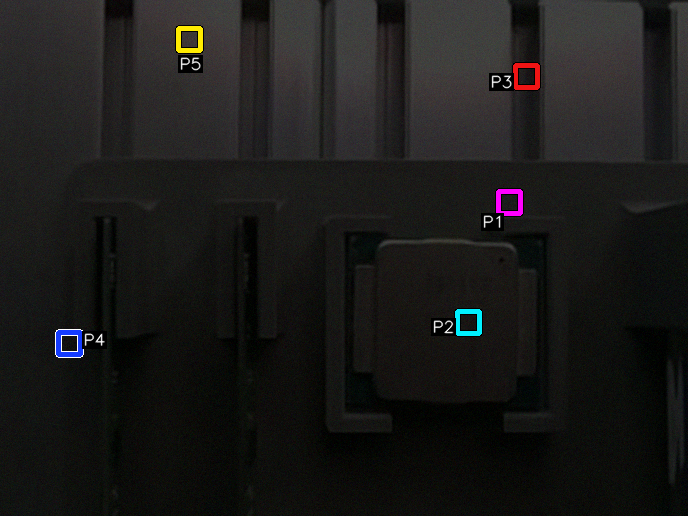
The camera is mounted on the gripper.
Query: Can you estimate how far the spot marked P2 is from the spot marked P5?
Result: About 11.4 cm apart.
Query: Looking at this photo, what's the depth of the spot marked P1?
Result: Depth: 24.4 cm.
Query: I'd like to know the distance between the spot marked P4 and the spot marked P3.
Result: Close to 15.5 cm.
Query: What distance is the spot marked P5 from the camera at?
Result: Its depth is about 24.6 cm.
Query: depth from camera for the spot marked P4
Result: Depth: 23.4 cm.
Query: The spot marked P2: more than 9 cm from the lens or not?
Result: yes
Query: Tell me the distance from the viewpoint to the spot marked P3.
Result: Its depth is about 25.7 cm.
